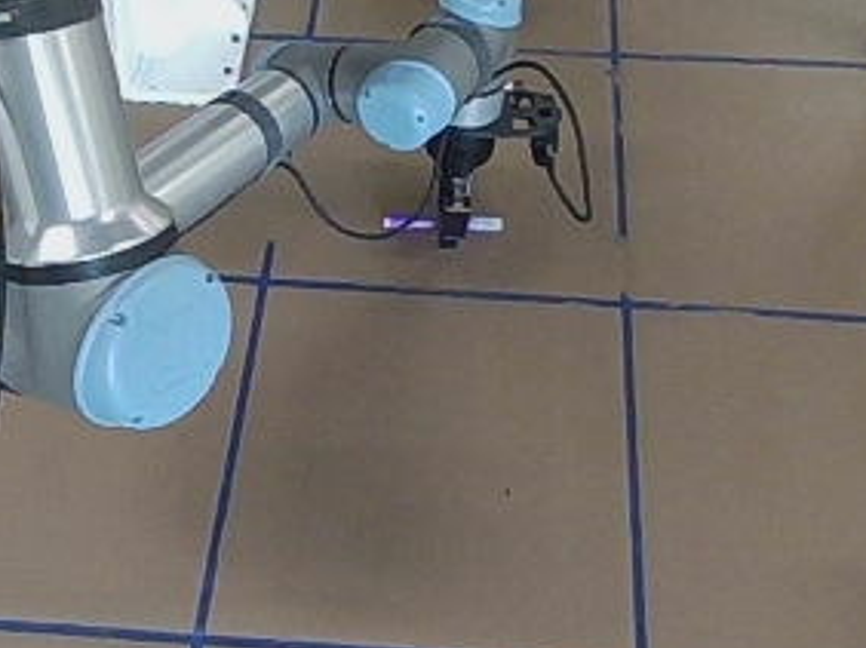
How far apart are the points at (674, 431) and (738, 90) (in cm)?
51.8
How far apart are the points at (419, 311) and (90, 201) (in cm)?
57.1
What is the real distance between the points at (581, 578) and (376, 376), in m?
0.30
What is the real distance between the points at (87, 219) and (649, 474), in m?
0.64
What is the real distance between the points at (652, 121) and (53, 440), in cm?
79.5
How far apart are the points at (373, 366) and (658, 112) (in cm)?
51.2
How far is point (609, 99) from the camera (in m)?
1.42
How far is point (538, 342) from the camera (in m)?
1.21
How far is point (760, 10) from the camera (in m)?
1.52
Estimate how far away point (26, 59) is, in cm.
66.1
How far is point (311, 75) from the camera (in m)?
1.04
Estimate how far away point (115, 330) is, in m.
0.69
